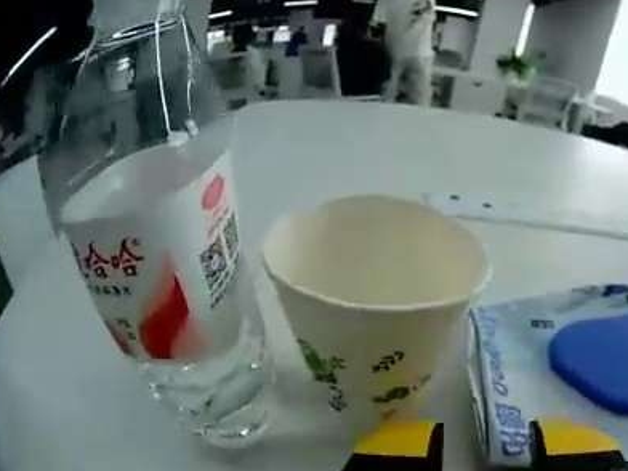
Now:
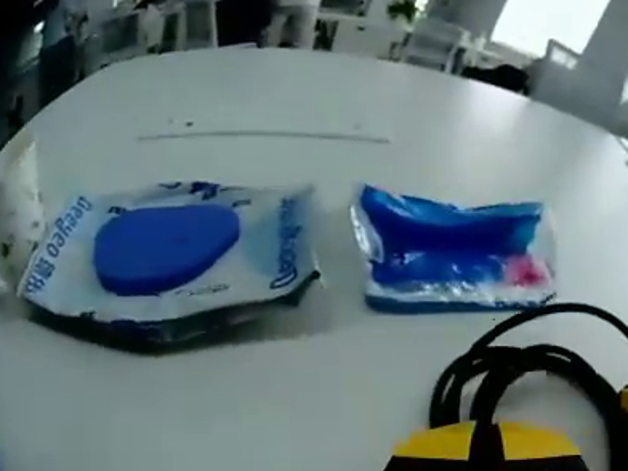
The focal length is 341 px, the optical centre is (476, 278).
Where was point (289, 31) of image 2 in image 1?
[405, 85]
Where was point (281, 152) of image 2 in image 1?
[617, 259]
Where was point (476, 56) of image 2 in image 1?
[594, 114]
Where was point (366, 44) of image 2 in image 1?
[483, 100]
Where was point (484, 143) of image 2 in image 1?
out of view
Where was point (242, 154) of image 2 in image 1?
[588, 258]
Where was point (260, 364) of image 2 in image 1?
out of view
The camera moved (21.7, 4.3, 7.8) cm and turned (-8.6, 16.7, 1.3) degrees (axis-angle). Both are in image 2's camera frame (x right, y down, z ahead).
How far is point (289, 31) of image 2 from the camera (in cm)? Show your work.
Match in image 1: (405, 85)
Lens distortion: too large to triangulate
Depth ≈ 163.5 cm
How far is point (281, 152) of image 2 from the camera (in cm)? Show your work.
Match in image 1: (617, 259)
Lens distortion: too large to triangulate
Depth ≈ 25.3 cm
